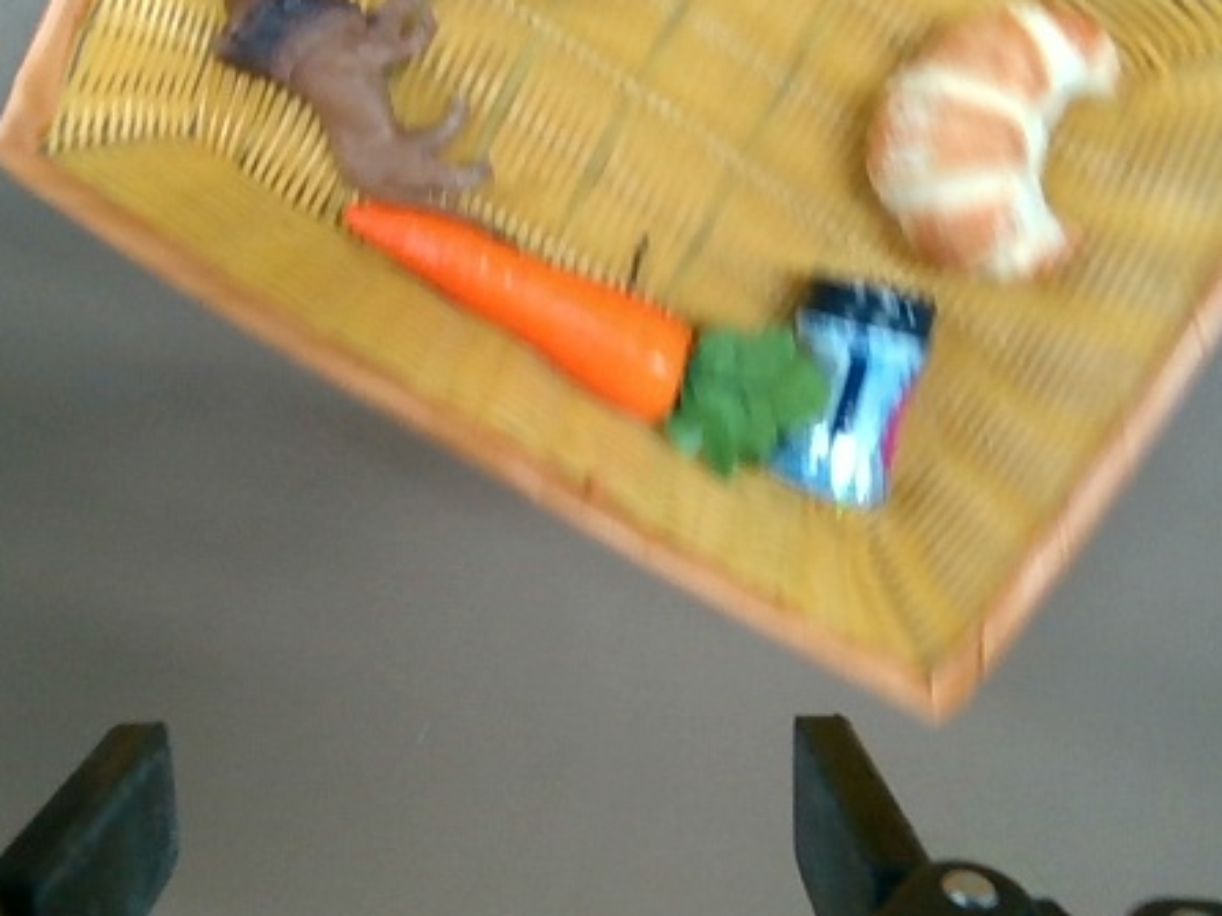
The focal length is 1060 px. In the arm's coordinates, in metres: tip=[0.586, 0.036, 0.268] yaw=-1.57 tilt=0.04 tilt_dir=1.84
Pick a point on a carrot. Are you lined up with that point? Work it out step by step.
Carrot: pixel (534, 313)
Spot straight below the gripper: (541, 448)
Gap right in the image ≈ -0.003 m
Gap up in the image ≈ 0.044 m
Image right, in the arm's axes = (cos(yaw), sin(yaw)) = (cos(-1.57), sin(-1.57)) = (0.001, -1.000)
Image up, in the arm's axes = (-sin(yaw), cos(yaw)) = (1.000, 0.001)
Move = gap right × image right + gap up × image up = -0.003 × (0.001, -1.000) + 0.044 × (1.000, 0.001) = (0.044, 0.003) m
New position = tip + move = (0.586, 0.036) + (0.044, 0.003) = (0.630, 0.039) m
Distance to move = √(0.044² + 0.003²) = 0.044 m
Lined up (within 0.02 m)? 0.044 ≥ 0.02, so no
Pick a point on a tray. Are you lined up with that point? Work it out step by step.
Tray: pixel (116, 17)
Spot straight below the gripper: (541, 448)
Gap right in the image ≈ -0.139 m
Gap up in the image ≈ 0.147 m
Image right, in the arm's axes = (cos(yaw), sin(yaw)) = (cos(-1.57), sin(-1.57)) = (0.001, -1.000)
Image up, in the arm's axes = (-sin(yaw), cos(yaw)) = (1.000, 0.001)
Move = gap right × image right + gap up × image up = -0.139 × (0.001, -1.000) + 0.147 × (1.000, 0.001) = (0.147, 0.139) m
New position = tip + move = (0.586, 0.036) + (0.147, 0.139) = (0.733, 0.175) m
Distance to move = √(0.147² + 0.139²) = 0.202 m
Lined up (within 0.02 m)? 0.202 ≥ 0.02, so no
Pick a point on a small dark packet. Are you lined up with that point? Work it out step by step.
Small dark packet: pixel (854, 392)
Spot straight below the gripper: (541, 448)
Gap right in the image ≈ 0.110 m
Gap up in the image ≈ 0.015 m
Image right, in the arm's axes = (cos(yaw), sin(yaw)) = (cos(-1.57), sin(-1.57)) = (0.001, -1.000)
Image up, in the arm's axes = (-sin(yaw), cos(yaw)) = (1.000, 0.001)
Move = gap right × image right + gap up × image up = 0.110 × (0.001, -1.000) + 0.015 × (1.000, 0.001) = (0.015, -0.110) m
New position = tip + move = (0.586, 0.036) + (0.015, -0.110) = (0.601, -0.074) m
Distance to move = √(0.015² + (-0.110)²) = 0.111 m
Lined up (within 0.02 m)? 0.111 ≥ 0.02, so no
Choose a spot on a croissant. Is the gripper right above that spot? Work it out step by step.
Croissant: pixel (990, 140)
Spot straight below the gripper: (541, 448)
Gap right in the image ≈ 0.155 m
Gap up in the image ≈ 0.102 m
Image right, in the arm's axes = (cos(yaw), sin(yaw)) = (cos(-1.57), sin(-1.57)) = (0.001, -1.000)
Image up, in the arm's axes = (-sin(yaw), cos(yaw)) = (1.000, 0.001)
Move = gap right × image right + gap up × image up = 0.155 × (0.001, -1.000) + 0.102 × (1.000, 0.001) = (0.102, -0.155) m
New position = tip + move = (0.586, 0.036) + (0.102, -0.155) = (0.688, -0.119) m
Distance to move = √(0.102² + (-0.155)²) = 0.186 m
Lined up (within 0.02 m)? 0.186 ≥ 0.02, so no
